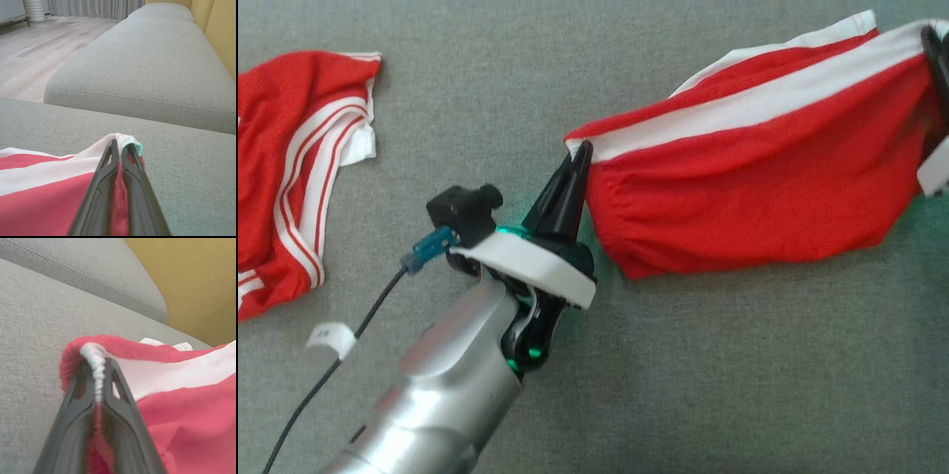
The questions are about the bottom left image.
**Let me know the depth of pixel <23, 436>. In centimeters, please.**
~12.5 cm

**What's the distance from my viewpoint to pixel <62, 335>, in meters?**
~0.206 m

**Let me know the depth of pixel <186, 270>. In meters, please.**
~0.745 m

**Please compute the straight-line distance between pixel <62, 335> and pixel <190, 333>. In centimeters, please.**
~57.8 cm

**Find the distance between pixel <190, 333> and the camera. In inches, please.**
~28.6 in

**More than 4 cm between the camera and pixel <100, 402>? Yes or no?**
Yes

